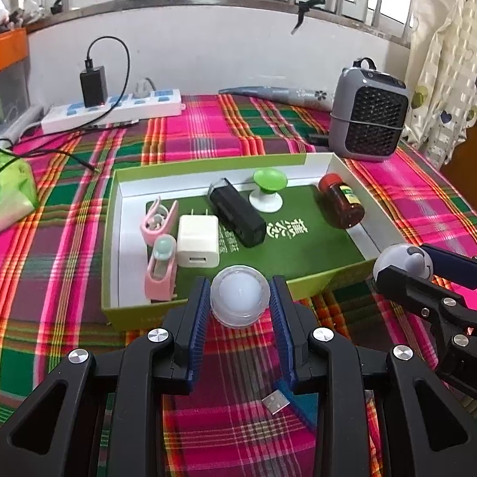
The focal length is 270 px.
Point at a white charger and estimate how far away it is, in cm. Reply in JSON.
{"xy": [198, 232], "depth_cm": 20.6}
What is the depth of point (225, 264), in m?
0.209
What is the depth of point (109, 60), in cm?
50.5
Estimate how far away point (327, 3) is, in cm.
52.0
